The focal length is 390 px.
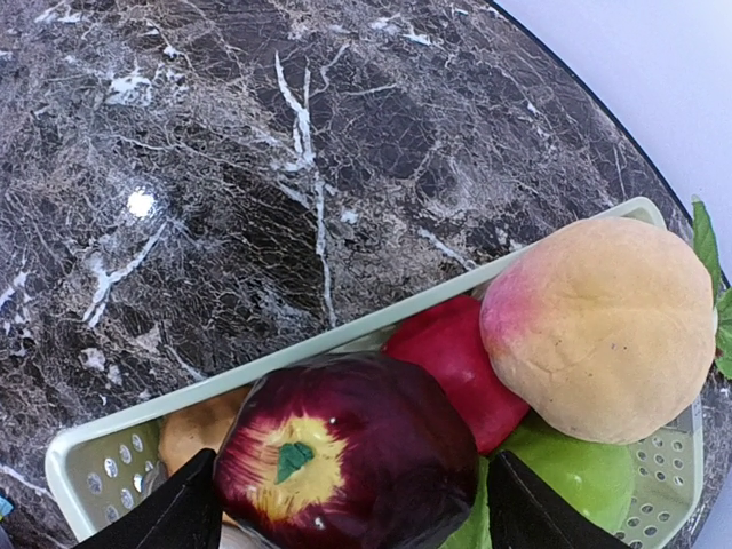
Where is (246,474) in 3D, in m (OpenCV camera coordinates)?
(-0.023, 0.043, 0.075)

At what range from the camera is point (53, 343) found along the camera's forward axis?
0.555 ft

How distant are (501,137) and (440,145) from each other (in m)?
0.048

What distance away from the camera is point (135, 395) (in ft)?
0.583

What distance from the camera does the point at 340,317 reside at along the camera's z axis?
0.674 ft

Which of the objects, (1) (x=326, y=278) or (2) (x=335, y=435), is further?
(1) (x=326, y=278)

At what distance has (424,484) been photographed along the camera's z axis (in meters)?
0.077

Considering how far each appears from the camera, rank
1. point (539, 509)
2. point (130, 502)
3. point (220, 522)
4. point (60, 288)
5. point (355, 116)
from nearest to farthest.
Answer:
point (539, 509) < point (220, 522) < point (130, 502) < point (60, 288) < point (355, 116)

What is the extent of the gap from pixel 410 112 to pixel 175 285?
0.169 metres

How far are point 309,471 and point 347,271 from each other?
0.469 feet

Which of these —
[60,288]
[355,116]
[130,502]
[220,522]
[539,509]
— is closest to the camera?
[539,509]

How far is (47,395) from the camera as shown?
0.165 m

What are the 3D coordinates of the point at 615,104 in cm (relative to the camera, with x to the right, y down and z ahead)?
(24.4, -15.9, 28.7)

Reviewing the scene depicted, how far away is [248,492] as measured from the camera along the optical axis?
7.3 centimetres

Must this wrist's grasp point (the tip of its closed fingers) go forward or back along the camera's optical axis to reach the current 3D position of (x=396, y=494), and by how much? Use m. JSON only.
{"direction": "back", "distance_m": 0.021}

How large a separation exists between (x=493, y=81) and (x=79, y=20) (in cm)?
29.9

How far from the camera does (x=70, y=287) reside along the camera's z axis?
0.175 m

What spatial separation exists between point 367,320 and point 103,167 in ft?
0.576

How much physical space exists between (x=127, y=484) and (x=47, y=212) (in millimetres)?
155

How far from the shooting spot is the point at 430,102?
0.757ft

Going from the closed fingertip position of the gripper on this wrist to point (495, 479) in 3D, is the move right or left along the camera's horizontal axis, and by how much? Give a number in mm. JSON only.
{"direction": "right", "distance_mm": 35}

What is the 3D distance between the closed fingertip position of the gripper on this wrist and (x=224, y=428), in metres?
0.065

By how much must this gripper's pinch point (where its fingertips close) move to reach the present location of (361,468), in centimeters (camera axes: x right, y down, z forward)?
(0.1, -1.3, -2.1)

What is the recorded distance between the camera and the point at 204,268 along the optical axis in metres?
0.193

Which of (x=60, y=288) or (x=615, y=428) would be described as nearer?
(x=615, y=428)

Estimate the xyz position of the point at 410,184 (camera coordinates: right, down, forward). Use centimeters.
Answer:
(3.2, -5.2, 22.1)

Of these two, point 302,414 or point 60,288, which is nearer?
point 302,414
